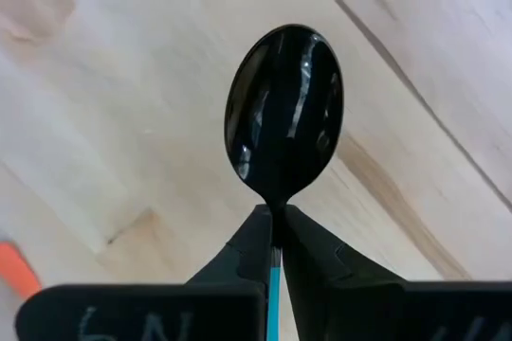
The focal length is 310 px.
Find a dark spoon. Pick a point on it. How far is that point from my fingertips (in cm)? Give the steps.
Where the fingertips would meet: at (282, 220), depth ≈ 10.9 cm
Dark spoon: at (284, 102), depth ≈ 8.6 cm
Ahead = object depth - fingertip depth = 8.6 - 10.9 = -2.3 cm
Right of the fingertips ≈ -0.2 cm
Down from the fingertips ≈ -3.6 cm
Straight-line distance = √(ahead² + right² + down²) = √((-2.3)² + (-0.2)² + (-3.6)²) = 4.3 cm
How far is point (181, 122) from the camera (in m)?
0.151
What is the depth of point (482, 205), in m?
0.146
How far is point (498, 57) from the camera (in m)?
0.134
